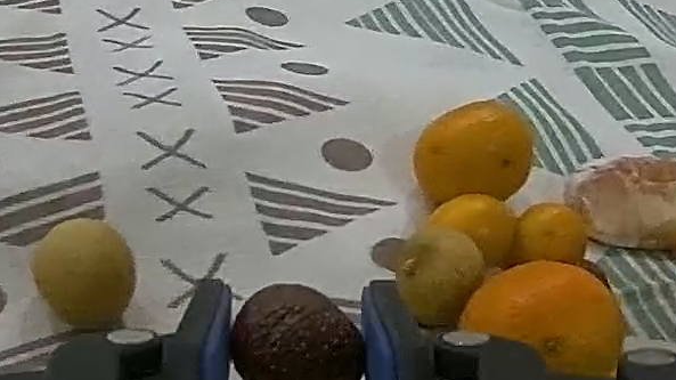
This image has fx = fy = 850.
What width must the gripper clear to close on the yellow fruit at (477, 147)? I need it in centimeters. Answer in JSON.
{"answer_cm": 3.8}
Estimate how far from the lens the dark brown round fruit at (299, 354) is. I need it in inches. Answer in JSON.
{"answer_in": 4.9}
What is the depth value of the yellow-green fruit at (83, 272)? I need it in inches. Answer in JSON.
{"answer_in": 7.8}
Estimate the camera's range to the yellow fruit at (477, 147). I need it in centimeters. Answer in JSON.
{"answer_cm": 25.9}
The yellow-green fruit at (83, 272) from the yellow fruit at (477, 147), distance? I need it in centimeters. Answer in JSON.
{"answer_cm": 12.6}
